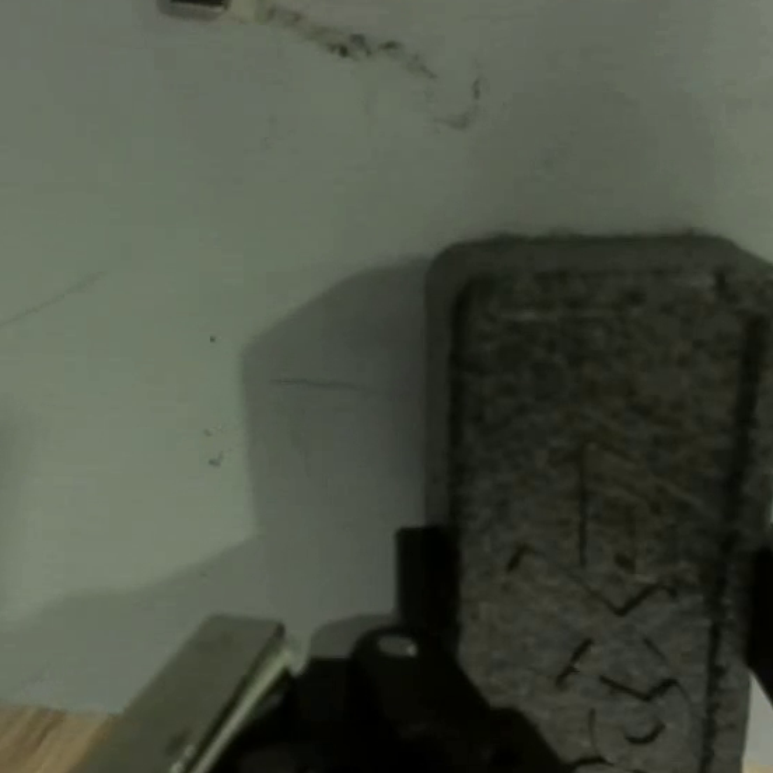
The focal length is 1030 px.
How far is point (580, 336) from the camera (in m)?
0.146
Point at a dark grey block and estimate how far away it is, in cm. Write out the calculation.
Position in the image: (625, 335)
Edge pixels: (454, 526), (766, 522)
Size in pixels = √((766 - 454)² + (526 - 522)²) = 312 px
Actual size ≈ 4.7 cm
Distance = focal length · actual size / size in pixels = 1030 · 4.7 / 312 = 15.5 cm
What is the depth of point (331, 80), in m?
0.170
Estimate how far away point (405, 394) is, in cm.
18.3
